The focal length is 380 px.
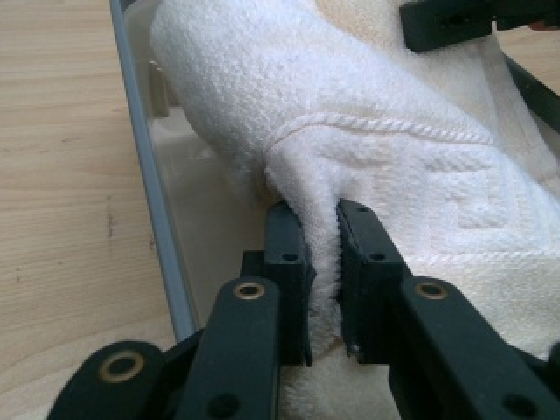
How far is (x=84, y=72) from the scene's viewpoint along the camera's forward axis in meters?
0.29

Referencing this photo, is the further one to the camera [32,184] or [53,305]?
[32,184]

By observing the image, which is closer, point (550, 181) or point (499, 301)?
point (499, 301)

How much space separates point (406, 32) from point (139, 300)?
184 millimetres

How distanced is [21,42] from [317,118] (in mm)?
316

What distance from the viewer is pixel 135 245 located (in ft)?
0.66

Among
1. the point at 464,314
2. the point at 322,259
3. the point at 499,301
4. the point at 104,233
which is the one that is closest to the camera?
the point at 464,314

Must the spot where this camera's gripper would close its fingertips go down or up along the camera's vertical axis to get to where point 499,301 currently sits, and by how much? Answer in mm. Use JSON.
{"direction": "down", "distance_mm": 22}

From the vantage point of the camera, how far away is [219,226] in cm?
21.4

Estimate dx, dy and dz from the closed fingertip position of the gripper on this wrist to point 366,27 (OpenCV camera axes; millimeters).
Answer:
(33, -97, 71)

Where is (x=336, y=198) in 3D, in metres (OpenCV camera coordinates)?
(0.015, -0.003, 0.103)

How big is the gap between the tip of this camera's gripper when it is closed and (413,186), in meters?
0.04

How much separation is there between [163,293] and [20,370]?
0.07 metres

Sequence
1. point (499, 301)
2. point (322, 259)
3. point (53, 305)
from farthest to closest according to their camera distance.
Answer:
point (53, 305) → point (499, 301) → point (322, 259)

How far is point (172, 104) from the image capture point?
0.877ft

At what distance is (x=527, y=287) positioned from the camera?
12.4 centimetres

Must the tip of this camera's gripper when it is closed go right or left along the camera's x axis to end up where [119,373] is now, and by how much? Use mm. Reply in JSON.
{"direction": "left", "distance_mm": 32}

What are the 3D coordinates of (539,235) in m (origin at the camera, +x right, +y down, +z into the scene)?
(0.091, 0.009, 0.132)

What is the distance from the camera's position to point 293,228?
9.2cm

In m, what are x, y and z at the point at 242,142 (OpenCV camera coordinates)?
(-0.011, -0.019, 0.108)

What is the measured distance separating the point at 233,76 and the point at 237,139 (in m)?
0.02

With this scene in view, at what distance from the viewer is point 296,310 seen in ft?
0.26

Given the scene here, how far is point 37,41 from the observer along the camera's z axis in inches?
12.20

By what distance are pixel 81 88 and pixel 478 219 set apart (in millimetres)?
278

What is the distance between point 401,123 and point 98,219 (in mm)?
167

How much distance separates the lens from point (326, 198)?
3.83 inches

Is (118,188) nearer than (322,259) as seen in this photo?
No
